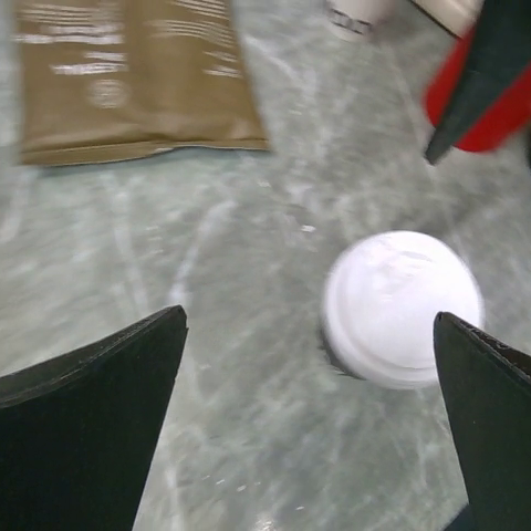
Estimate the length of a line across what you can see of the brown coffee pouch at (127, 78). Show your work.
Actual size ≈ 17.8 cm
Edge pixels: (23, 83), (245, 73)
Apparent size = √((245 − 23)² + (83 − 73)²) = 222 px
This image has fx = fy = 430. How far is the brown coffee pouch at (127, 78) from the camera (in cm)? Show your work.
Distance = focal length × actual size / apparent size = 430 × 17.8 / 222 = 34.5 cm
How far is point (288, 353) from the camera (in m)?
0.341
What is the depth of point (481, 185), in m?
0.440
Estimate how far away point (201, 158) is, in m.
0.378
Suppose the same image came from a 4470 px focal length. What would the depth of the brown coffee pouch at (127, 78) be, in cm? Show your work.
Distance = focal length × actual size / apparent size = 4470 × 17.8 / 222 = 358.4 cm
